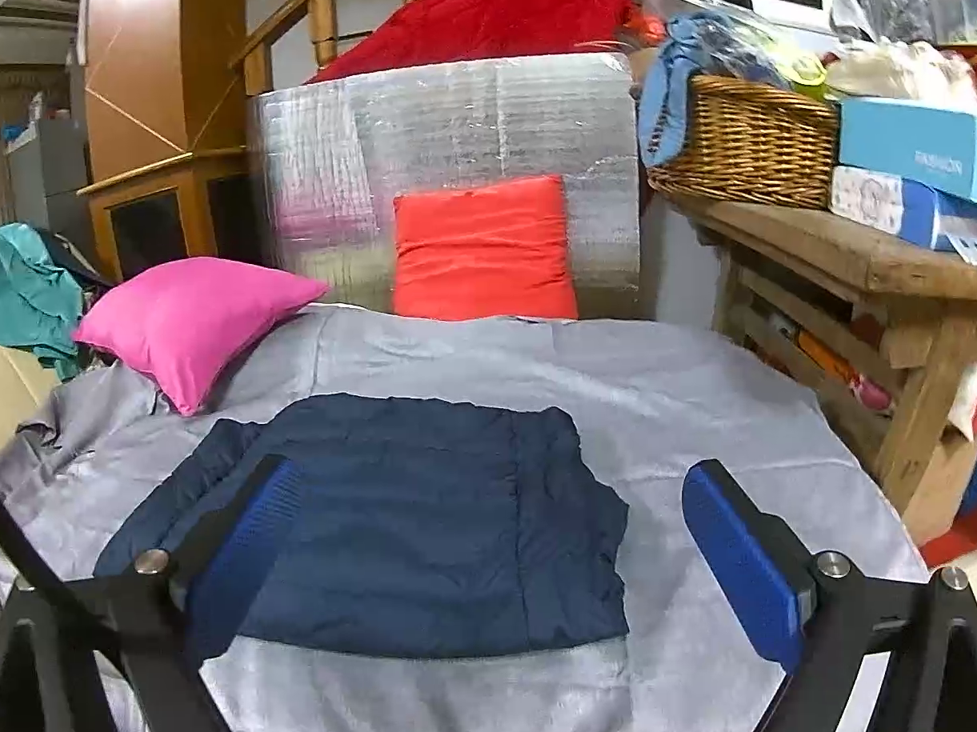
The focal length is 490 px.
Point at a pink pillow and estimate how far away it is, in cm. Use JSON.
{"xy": [174, 322], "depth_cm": 69.4}
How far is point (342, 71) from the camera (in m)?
1.093
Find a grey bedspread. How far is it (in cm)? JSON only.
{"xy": [668, 698], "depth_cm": 26.1}
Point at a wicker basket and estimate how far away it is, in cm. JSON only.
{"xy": [757, 142], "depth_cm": 68.3}
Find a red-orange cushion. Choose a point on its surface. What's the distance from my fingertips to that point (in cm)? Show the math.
Where the fingertips would meet: pixel (491, 452), depth ≈ 12.9 cm
Red-orange cushion: pixel (472, 250), depth ≈ 108.9 cm
Ahead = object depth − fingertip depth = 108.9 − 12.9 = 96.0 cm
Right of the fingertips ≈ -3.4 cm
Down from the fingertips ≈ -18.3 cm
Total distance = √(ahead² + right² + down²) = √(96.0² + (-3.4)² + (-18.3)²) = 97.8 cm
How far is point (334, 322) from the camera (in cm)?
90.6
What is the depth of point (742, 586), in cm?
7.8
